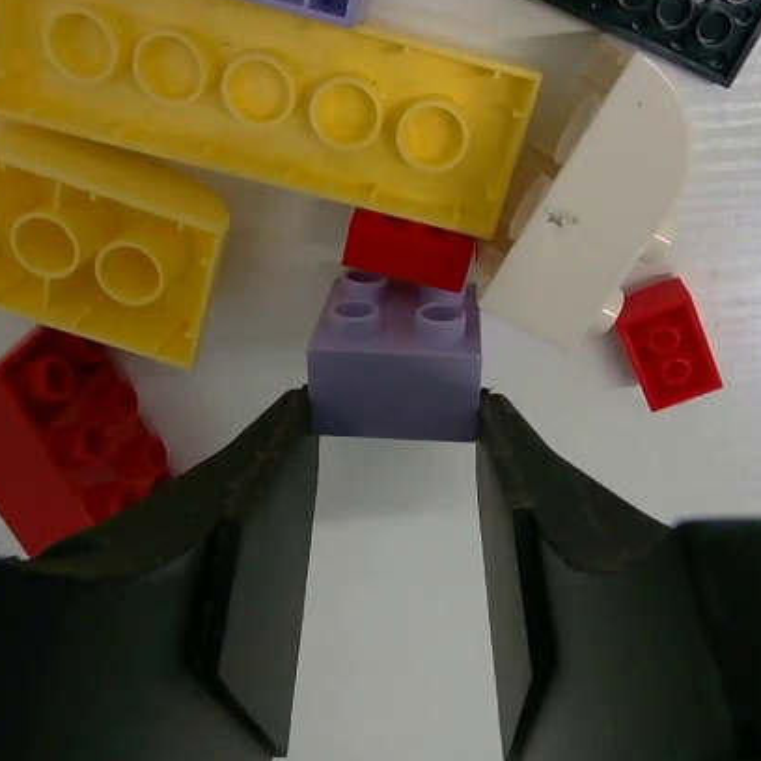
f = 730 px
Grasp planning: width of the purple brick at (396, 349)? Roughly is fine. approx. 30 mm
how far away is the purple brick at (396, 349) from the camera in this shot
Roughly is fine. approx. 131 mm
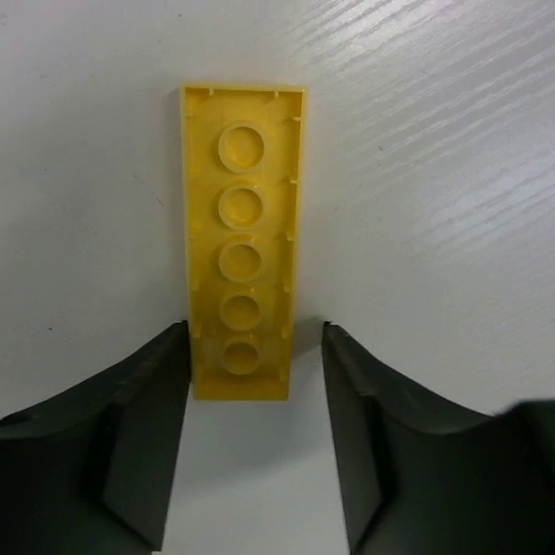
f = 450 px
Grasp planning: width of the long yellow lego at (242, 130)? Roughly is fine. approx. 31 mm
how far away is the long yellow lego at (242, 130) from the camera in this shot
Roughly is fine. approx. 119 mm
